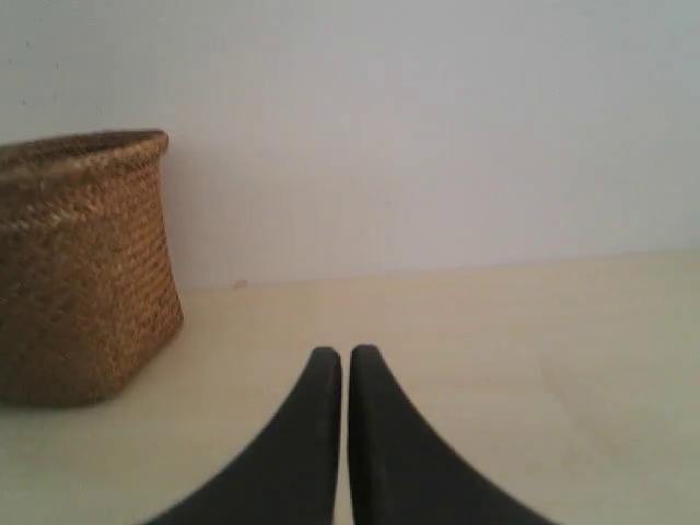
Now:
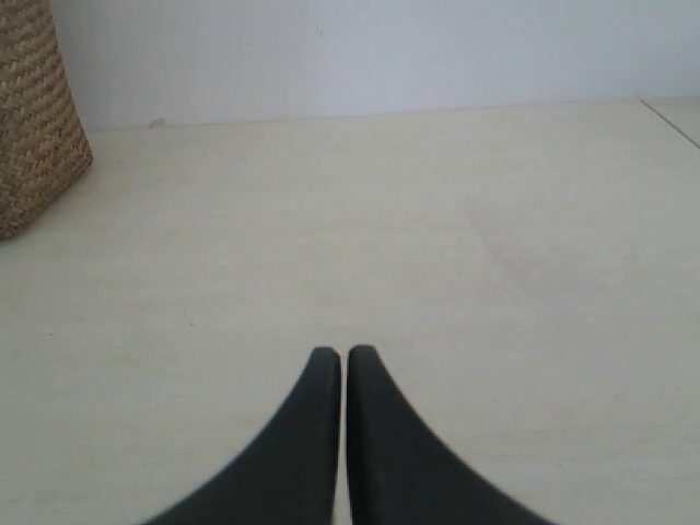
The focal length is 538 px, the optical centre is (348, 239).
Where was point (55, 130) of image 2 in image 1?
[156, 300]
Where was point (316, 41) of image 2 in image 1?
[383, 210]
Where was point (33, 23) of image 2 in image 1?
[147, 214]
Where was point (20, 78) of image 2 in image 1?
[133, 259]
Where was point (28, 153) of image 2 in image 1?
[132, 322]
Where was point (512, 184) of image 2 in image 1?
[580, 344]
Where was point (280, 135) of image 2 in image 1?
[350, 293]
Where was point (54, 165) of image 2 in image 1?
[152, 331]
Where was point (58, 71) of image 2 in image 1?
[163, 249]
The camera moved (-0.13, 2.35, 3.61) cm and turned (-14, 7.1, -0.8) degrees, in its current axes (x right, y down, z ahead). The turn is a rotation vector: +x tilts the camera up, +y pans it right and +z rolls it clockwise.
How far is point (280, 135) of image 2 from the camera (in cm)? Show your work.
Match in image 1: (350, 293)
Lens distortion: small
Corrected for the turn = (350, 293) rotated by (14, -7.1, 0.8) degrees = (283, 160)
Disparity in y = 160 - 135 = 25 px
Pixels from centre = 160 - 239 = -79 px
Depth = (focal length · move down - pixels from centre · move ahead) / disparity = (538 · 2.35 - (-79) · 3.61) / 25 = (1264.3 - (-285.19)) / 25 = 1549.49 / 25 = 62.0 cm
